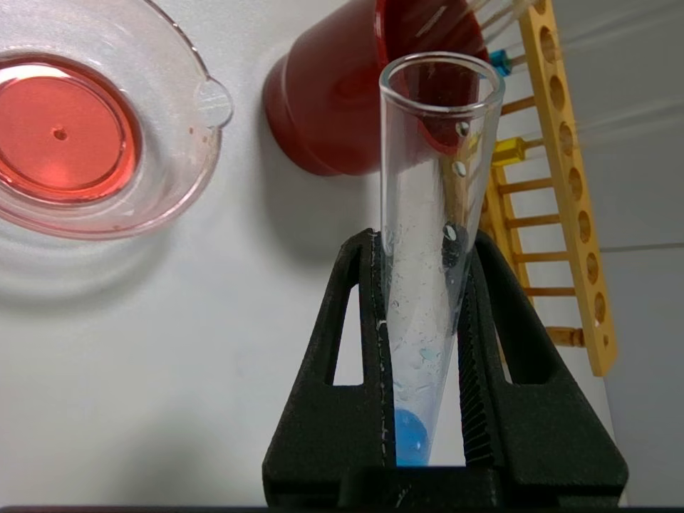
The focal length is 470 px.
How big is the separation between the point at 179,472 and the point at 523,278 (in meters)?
0.30

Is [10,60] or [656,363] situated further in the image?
[656,363]

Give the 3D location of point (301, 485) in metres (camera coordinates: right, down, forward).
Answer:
(-0.009, 0.050, 0.101)

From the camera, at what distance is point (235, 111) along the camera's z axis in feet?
0.76

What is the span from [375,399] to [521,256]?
0.958ft

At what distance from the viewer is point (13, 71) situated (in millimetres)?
173

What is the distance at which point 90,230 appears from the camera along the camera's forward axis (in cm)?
18.6

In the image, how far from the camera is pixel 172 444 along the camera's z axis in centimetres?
20.1

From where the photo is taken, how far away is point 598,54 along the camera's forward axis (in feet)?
1.42

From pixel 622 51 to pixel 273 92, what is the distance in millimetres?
368

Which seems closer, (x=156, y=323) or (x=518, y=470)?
(x=518, y=470)

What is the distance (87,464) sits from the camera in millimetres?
179

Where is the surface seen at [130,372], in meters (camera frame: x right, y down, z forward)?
(-0.084, 0.047, 0.192)

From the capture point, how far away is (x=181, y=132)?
0.21m

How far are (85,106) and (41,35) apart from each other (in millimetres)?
27

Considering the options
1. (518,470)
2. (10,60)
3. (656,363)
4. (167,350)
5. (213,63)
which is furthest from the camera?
(656,363)

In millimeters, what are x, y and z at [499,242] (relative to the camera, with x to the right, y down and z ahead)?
(127, -11, 364)

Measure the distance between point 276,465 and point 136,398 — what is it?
112 millimetres

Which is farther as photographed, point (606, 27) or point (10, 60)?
point (606, 27)

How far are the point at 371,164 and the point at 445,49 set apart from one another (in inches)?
2.66

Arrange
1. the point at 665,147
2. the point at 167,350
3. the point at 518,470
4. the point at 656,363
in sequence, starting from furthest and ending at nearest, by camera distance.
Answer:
the point at 656,363 → the point at 665,147 → the point at 167,350 → the point at 518,470

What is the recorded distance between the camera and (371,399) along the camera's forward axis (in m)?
0.12

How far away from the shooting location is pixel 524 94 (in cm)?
44.3
